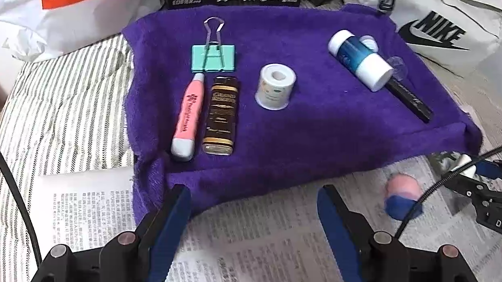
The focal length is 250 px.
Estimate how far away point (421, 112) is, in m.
0.238
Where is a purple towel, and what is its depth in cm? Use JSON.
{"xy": [335, 128], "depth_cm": 22.0}
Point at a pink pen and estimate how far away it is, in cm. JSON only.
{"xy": [182, 146], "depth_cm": 17.6}
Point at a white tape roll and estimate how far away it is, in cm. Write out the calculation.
Position in the image: (277, 79)
Edges: (269, 109), (281, 64)
Apparent size = √((281 - 269)² + (109 - 64)²) = 47 px
Actual size ≈ 4.2 cm
Distance = focal length · actual size / apparent size = 250 · 4.2 / 47 = 22.3 cm
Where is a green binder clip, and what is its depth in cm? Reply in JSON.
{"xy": [209, 56], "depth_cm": 23.7}
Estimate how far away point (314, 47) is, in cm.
29.1
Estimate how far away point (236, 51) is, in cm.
26.6
